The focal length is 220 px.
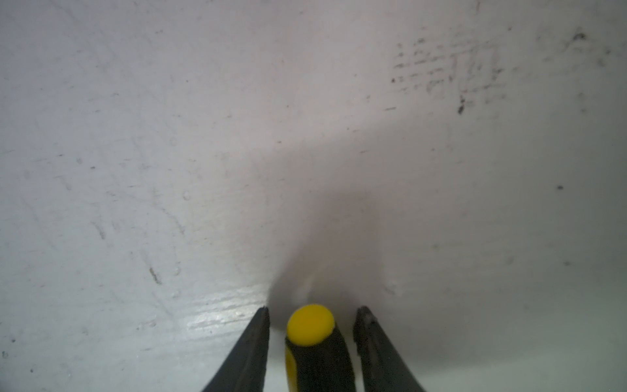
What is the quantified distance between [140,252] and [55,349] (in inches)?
2.48

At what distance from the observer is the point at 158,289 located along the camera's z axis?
98 millimetres

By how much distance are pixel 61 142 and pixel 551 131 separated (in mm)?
201

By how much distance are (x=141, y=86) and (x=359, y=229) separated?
10.6 cm

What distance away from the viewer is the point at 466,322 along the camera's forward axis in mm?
93

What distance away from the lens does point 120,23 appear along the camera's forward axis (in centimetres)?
8.9

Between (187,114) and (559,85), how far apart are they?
5.74 inches

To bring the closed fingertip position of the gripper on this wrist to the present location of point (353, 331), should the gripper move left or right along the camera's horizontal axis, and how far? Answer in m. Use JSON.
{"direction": "right", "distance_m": 0.019}

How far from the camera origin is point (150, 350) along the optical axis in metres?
0.100

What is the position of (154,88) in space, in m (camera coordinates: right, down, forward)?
(-0.065, -0.040, 0.090)

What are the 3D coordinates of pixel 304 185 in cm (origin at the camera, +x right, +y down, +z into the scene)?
(-0.3, -0.3, 9.1)

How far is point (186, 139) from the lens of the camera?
0.091m

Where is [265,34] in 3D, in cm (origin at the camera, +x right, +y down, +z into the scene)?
(-1.9, -5.9, 8.7)

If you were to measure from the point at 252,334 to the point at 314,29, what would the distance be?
10.9 cm

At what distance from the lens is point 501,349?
93 mm

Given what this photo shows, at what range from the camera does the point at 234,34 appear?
0.087 meters

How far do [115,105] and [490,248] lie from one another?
0.541 ft

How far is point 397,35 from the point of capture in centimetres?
8.5

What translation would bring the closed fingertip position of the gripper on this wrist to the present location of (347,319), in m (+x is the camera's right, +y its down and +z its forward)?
(0.016, 0.002, 0.002)

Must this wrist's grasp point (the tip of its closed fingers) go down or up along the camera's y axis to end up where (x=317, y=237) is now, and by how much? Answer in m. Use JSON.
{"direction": "up", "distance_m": 0.032}

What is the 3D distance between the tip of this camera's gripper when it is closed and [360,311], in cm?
2.2

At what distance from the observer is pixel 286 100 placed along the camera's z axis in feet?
0.291
